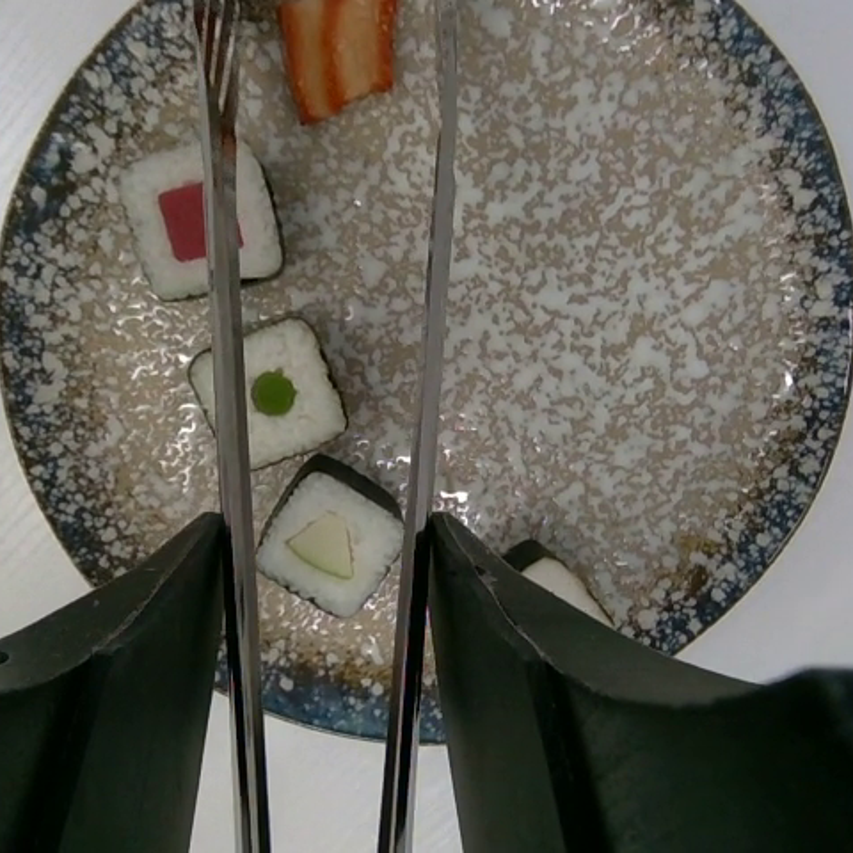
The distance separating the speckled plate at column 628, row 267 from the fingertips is 14.8cm.
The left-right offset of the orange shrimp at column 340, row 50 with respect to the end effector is 0.3cm to the right.
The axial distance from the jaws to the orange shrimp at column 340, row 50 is 13.8cm.
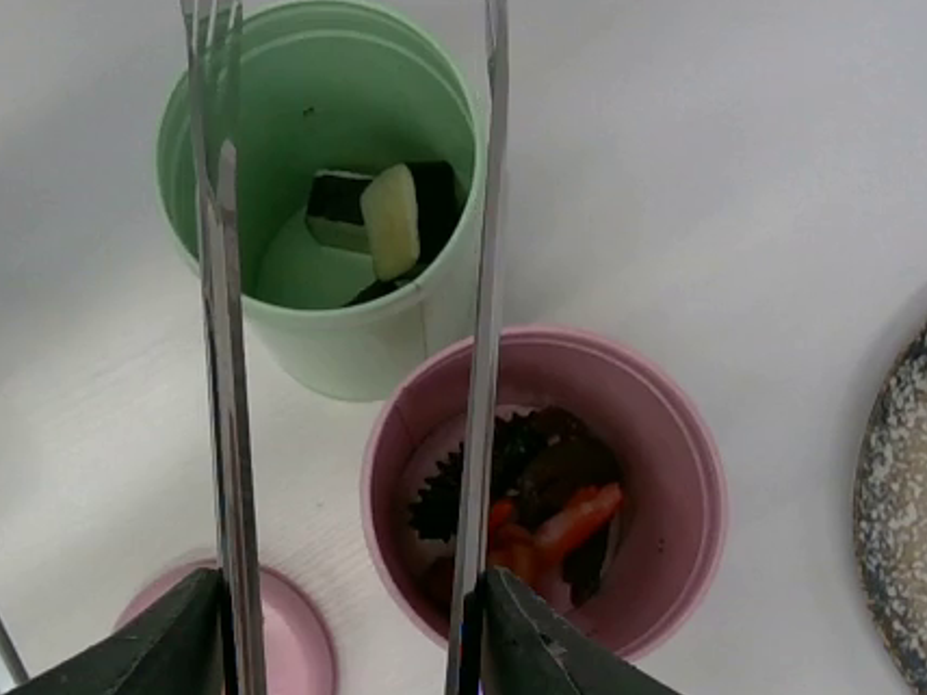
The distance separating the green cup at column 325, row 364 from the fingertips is 19.3cm.
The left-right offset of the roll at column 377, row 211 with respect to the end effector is 0.7cm to the right.
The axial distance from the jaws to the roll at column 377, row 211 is 21.7cm.
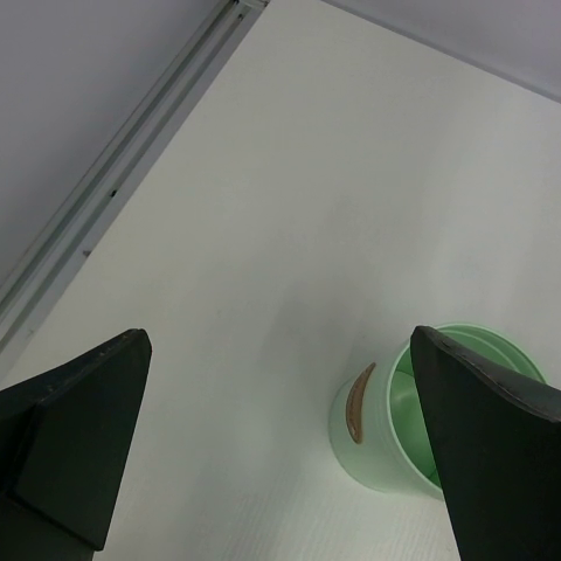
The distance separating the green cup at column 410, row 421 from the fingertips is 27.9cm.
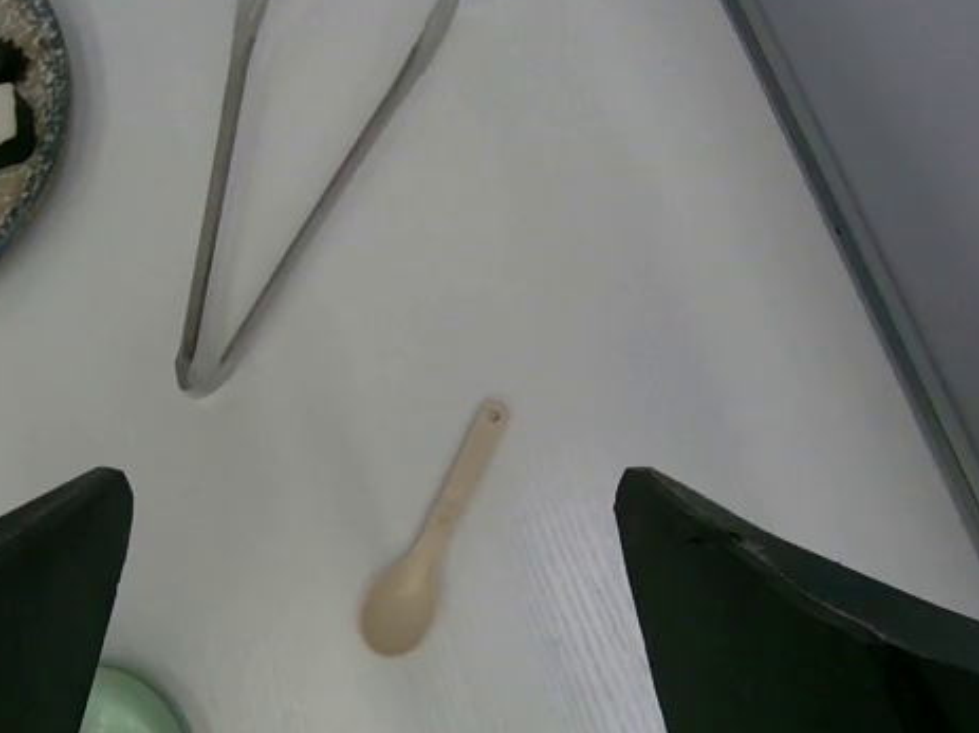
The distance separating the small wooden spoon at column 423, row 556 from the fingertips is 25.9cm.
